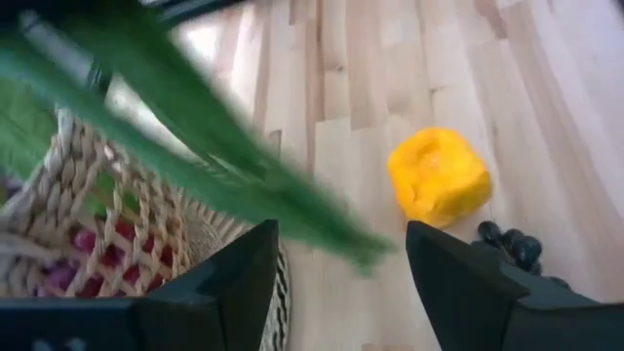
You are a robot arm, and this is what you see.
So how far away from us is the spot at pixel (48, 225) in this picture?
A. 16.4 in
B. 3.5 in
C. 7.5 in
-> C
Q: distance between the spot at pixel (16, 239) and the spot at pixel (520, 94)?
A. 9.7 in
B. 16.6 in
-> B
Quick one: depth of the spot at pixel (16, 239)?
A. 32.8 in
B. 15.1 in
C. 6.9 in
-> C
